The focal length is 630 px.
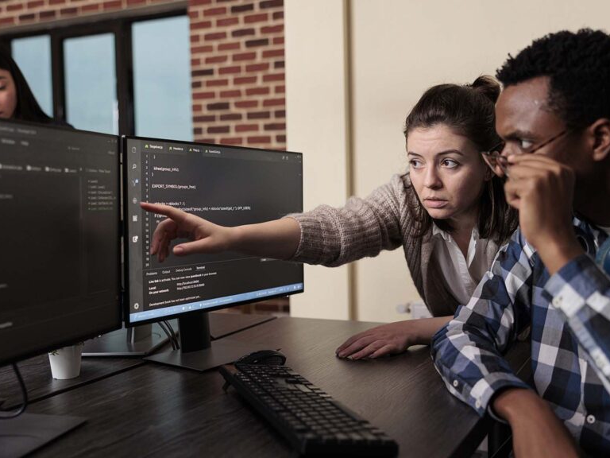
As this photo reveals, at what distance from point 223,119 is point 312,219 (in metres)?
2.48

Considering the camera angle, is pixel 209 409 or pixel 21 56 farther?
pixel 21 56

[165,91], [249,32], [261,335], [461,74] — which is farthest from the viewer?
[165,91]

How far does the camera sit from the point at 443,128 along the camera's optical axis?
160 cm

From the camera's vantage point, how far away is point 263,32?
372 centimetres

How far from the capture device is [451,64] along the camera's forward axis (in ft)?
9.39

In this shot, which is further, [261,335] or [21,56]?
[21,56]

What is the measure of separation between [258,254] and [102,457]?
2.05ft

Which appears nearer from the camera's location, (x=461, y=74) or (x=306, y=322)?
(x=306, y=322)

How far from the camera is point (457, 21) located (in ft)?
9.29

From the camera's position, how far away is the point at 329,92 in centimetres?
307

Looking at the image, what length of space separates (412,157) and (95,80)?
12.0ft

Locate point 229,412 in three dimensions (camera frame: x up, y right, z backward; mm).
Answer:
(-309, -128, -1060)

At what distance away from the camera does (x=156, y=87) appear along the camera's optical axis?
4488mm

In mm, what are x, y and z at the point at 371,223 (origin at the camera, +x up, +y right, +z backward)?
(16, 174, -1642)

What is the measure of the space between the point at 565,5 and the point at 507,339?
1928mm

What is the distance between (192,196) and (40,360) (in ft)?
1.72

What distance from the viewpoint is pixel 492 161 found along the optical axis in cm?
113

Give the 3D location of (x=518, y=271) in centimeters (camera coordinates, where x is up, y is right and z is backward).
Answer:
(-9, 44, -129)

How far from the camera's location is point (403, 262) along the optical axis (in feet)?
9.92

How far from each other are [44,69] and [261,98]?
211cm

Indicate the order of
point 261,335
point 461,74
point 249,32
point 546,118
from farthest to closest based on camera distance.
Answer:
point 249,32, point 461,74, point 261,335, point 546,118

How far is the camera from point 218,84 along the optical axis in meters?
3.87
